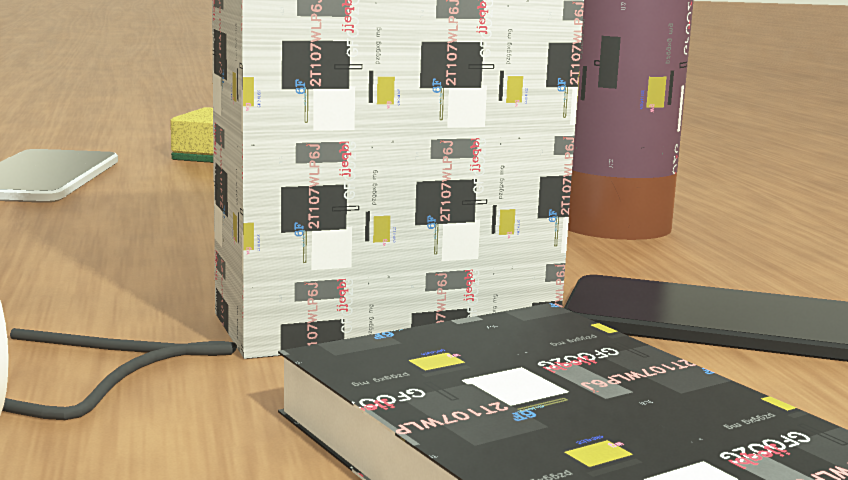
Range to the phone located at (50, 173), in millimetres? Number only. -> 802
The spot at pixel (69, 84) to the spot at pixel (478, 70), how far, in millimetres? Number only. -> 1006
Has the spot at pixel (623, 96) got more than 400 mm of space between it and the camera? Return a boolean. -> True
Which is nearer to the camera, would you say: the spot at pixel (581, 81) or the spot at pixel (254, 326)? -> spot at pixel (254, 326)
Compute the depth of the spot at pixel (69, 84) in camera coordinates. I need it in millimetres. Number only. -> 1369
